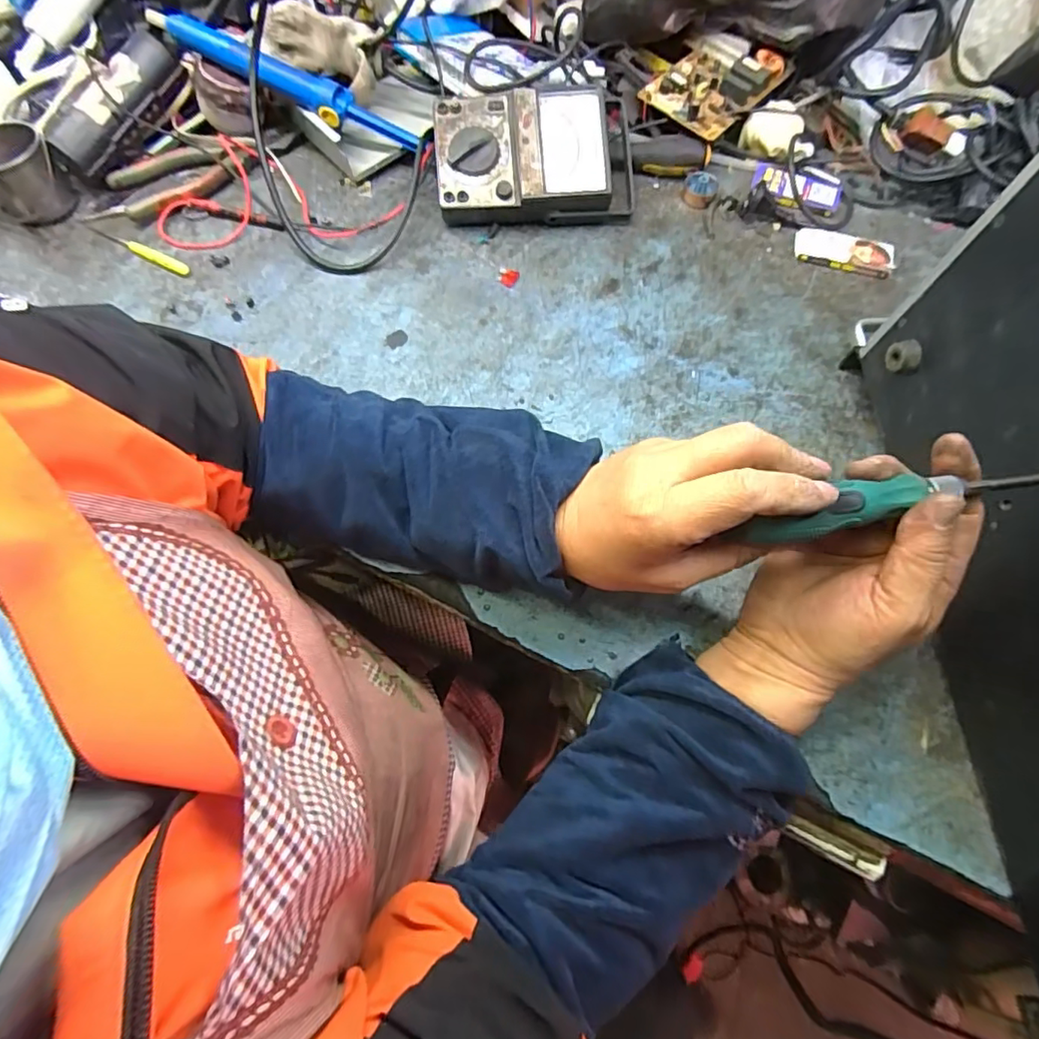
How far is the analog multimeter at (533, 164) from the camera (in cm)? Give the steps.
Edges: (435, 155), (631, 155)
Physical span across the view ≈ 19.6 cm
Span in pixels = 631 − 435 = 196 px
Focal length ≈ 570 px
Distance from the camera = focal length × physical span / span in pixels = 570 × 19.6 / 196 = 57.0 cm
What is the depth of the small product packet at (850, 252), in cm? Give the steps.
Edges: (794, 241), (894, 259)
Physical span across the view ≈ 10.1 cm
Span in pixels = √((894 − 794)² + (259 − 241)²) = 102 px
Distance from the camera = focal length × physical span / span in pixels = 570 × 10.1 / 102 = 56.4 cm
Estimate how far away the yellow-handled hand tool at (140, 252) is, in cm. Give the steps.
Edges: (90, 227), (191, 274)
Physical span across the view ≈ 10.7 cm
Span in pixels = √((191 − 90)² + (274 − 227)²) = 111 px
Distance from the camera = focal length × physical span / span in pixels = 570 × 10.7 / 111 = 54.9 cm
